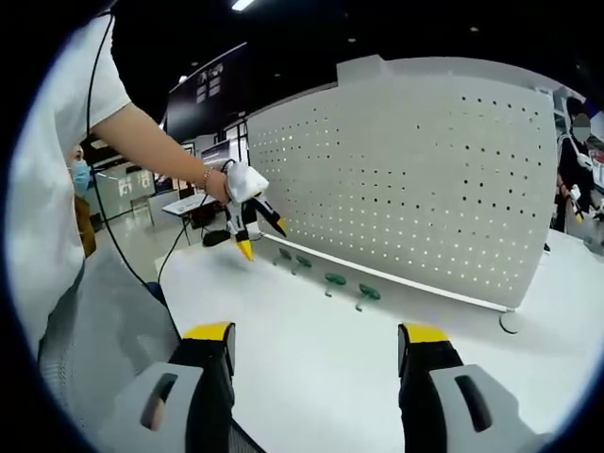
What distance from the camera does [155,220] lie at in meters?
3.158

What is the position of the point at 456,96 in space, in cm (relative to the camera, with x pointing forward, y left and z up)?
(18.3, -20.9, 19.8)

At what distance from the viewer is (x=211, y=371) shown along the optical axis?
6.2cm

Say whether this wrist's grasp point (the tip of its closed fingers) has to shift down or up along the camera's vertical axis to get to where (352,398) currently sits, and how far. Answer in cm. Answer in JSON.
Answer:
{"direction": "down", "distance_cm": 12.7}

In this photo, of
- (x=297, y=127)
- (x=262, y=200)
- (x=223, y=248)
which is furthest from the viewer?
(x=223, y=248)

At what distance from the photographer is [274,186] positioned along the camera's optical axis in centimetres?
51.4

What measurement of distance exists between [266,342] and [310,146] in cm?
37.2

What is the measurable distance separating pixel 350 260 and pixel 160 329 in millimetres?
398

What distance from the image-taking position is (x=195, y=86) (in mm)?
622

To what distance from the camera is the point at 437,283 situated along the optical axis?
301 mm

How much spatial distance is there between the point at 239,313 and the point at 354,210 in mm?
281

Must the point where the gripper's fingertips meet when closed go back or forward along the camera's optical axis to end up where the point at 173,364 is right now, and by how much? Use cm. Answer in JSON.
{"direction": "back", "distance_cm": 7.3}

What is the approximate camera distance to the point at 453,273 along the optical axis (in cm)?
27.5

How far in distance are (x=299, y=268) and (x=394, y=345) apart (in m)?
0.263

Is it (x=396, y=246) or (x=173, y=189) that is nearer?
(x=396, y=246)

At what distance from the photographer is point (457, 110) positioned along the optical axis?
0.193 m

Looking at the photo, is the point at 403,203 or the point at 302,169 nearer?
the point at 403,203

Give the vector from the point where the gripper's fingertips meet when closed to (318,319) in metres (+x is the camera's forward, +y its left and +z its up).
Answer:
(0.158, 0.003, -0.079)

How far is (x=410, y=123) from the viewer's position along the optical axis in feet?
0.824

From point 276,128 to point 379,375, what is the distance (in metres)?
0.528

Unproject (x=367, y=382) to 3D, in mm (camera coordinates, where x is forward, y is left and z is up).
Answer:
(176, -62, -174)

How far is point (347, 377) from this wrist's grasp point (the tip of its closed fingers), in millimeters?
133

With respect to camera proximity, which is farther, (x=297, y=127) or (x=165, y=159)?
(x=297, y=127)

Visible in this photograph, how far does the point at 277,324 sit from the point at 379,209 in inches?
10.09

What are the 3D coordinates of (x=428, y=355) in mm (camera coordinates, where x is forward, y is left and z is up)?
(68, -53, -57)

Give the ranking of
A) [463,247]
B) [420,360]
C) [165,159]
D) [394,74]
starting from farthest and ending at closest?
1. [394,74]
2. [165,159]
3. [463,247]
4. [420,360]

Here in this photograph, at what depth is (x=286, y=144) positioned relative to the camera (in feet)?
1.438
